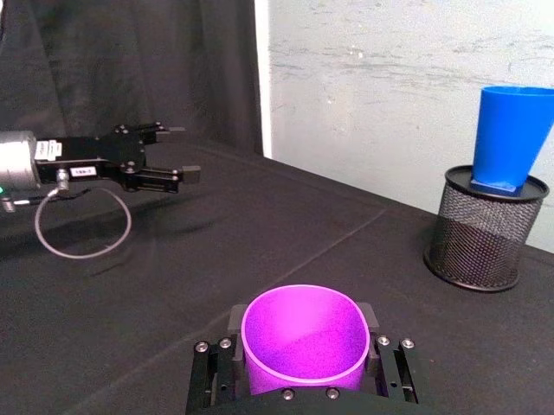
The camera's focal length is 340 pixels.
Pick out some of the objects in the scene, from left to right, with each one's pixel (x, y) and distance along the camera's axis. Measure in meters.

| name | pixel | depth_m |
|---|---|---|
| black mesh basket | [479, 235] | 0.301 |
| blue cup | [515, 123] | 0.278 |

